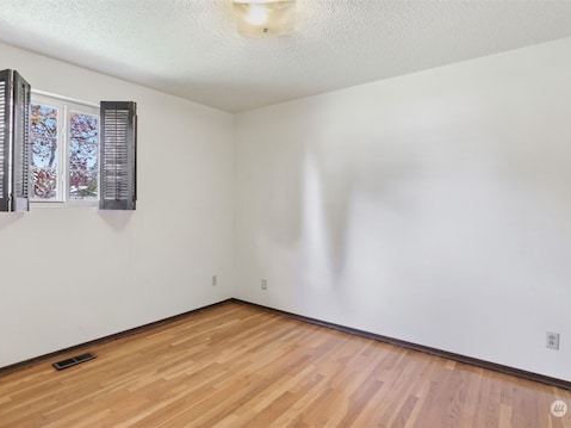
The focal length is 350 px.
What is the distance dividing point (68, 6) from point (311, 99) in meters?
2.46

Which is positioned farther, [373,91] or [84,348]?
[373,91]

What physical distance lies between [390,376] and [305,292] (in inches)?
53.4

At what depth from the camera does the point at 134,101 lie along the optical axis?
314 centimetres

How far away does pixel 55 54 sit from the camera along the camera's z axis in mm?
2563

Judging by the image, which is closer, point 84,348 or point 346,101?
point 84,348

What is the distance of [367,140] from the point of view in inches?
137

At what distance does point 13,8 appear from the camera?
6.36 ft

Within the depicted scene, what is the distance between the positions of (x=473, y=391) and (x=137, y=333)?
2870mm

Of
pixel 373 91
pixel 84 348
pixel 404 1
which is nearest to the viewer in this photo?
pixel 404 1

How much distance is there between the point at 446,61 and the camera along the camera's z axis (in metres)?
3.00

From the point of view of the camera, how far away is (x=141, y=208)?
11.0 feet

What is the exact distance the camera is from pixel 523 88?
2786 millimetres

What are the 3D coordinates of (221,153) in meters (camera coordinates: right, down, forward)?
(-0.83, -0.77, 4.33)

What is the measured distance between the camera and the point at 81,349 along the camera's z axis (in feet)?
9.36

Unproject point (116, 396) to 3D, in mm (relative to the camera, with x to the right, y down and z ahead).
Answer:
(-1129, 1214, 2195)

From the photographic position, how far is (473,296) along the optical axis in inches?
116

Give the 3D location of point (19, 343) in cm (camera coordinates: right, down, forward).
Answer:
(-205, 100, 247)

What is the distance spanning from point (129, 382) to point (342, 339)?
6.41ft

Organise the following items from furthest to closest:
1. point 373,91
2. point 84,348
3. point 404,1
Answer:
point 373,91
point 84,348
point 404,1

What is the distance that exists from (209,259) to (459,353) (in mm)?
2705

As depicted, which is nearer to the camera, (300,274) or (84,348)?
(84,348)

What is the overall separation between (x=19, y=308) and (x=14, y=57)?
1.91 meters
